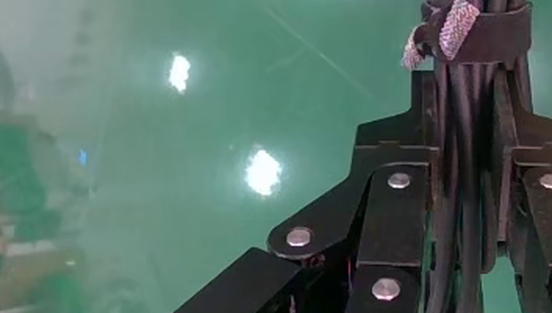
(1) What's the range from the camera to pixel x=483, y=39?
Solution: Depth: 13 centimeters.
(2) How far off is pixel x=391, y=188 from pixel x=449, y=60?
Solution: 3 centimeters or so.
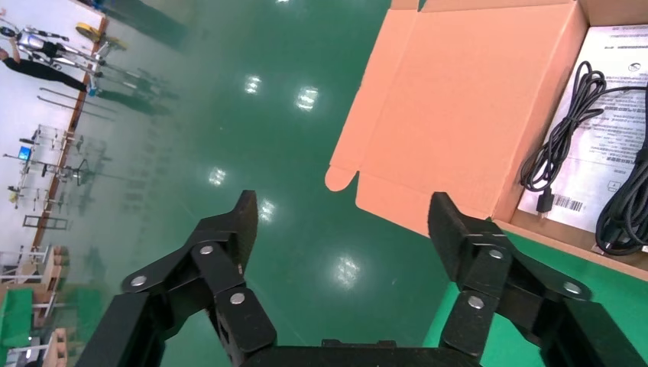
(3) What's the range from the camera to pixel x=624, y=153?
Solution: Depth: 30 centimeters.
(4) How far off is pixel x=280, y=187 from pixel x=312, y=170?
Solution: 9 centimeters or so.
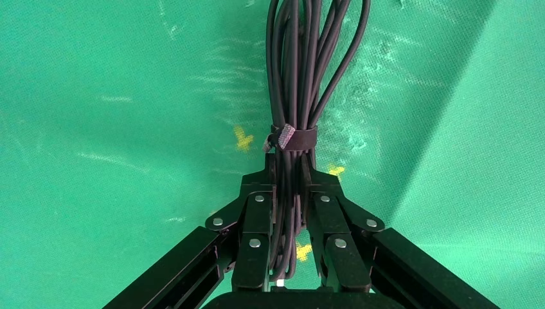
(5) What's the range from the camera to pixel x=68, y=177?
Solution: Depth: 18 centimeters.
(6) How far off is pixel x=169, y=187 from pixel x=118, y=232?
Solution: 5 centimeters or so.
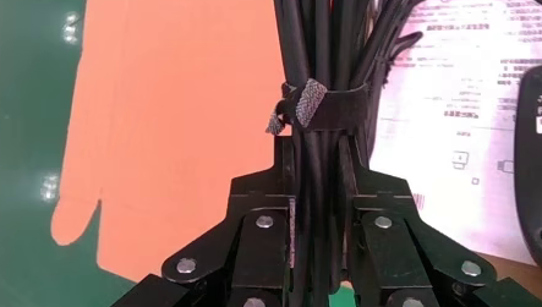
(7) What's the range from the camera to pixel x=329, y=71?
Solution: Depth: 14 centimeters.
(8) How far off is pixel x=306, y=201 from pixel x=273, y=229?
Solution: 3 centimeters or so.
